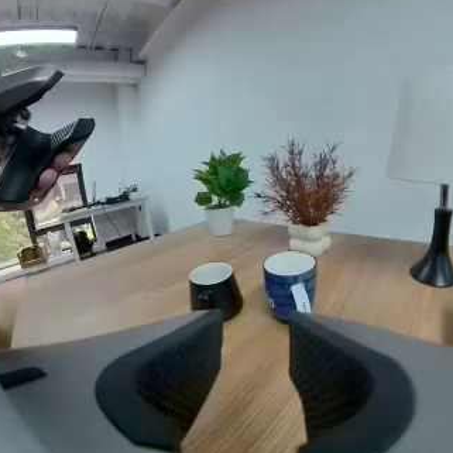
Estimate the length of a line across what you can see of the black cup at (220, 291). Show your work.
Actual size ≈ 7.7 cm
Opposite edges: (189, 291), (239, 291)
Size in pixels = 239 - 189 = 50 px
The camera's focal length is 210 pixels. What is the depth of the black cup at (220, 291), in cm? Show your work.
Distance = focal length × actual size / size in pixels = 210 × 7.7 / 50 = 32.3 cm
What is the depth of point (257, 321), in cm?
30.9
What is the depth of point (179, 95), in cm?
187.1
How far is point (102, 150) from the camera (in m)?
2.71
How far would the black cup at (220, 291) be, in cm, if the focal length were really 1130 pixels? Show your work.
Distance = focal length × actual size / size in pixels = 1130 × 7.7 / 50 = 174.0 cm
